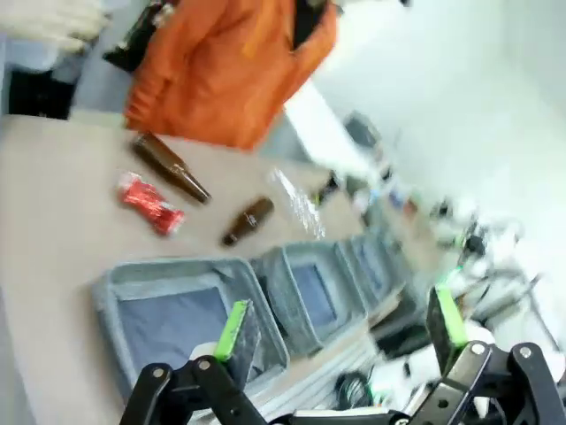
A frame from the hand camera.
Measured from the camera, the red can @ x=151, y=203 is 0.54 metres away.
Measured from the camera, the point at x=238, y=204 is 0.77 metres away.
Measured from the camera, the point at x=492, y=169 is 2.73 metres away.
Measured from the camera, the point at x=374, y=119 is 3.03 metres away.
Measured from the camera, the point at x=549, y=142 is 2.32 metres away.
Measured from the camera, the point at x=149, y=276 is 0.47 metres away.
